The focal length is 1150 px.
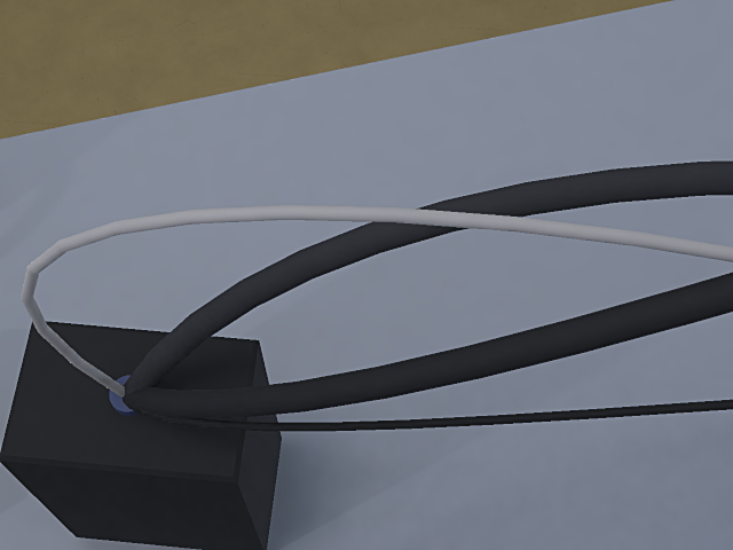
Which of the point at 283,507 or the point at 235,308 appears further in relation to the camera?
the point at 283,507

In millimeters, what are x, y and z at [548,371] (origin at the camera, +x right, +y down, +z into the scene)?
(101, 54, 639)

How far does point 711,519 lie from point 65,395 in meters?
0.339

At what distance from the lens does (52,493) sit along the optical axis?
1.692ft

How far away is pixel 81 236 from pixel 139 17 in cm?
144.8

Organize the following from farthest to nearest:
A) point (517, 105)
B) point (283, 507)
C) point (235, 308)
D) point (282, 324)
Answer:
1. point (517, 105)
2. point (282, 324)
3. point (283, 507)
4. point (235, 308)

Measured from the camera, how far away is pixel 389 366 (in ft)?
1.233

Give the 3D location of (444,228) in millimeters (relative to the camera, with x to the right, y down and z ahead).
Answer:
(27, -16, 397)

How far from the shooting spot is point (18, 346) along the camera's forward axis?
64.7 cm

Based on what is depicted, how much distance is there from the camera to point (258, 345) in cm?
49.5

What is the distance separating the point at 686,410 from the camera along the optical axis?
364mm

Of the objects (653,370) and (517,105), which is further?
(517,105)

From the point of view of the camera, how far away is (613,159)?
69.9 cm

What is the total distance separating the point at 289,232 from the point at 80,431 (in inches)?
9.15

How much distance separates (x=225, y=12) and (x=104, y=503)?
51.42 inches

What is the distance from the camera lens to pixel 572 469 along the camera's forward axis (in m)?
0.615

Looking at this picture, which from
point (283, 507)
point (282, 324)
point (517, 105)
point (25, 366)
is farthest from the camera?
point (517, 105)

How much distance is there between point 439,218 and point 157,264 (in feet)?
1.238

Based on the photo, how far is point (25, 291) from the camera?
0.385 metres

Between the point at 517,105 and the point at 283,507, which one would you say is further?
the point at 517,105

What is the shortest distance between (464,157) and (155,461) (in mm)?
309

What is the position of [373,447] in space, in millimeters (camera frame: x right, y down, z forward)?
(4, 93, 621)

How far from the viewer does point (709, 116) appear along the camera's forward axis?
712mm
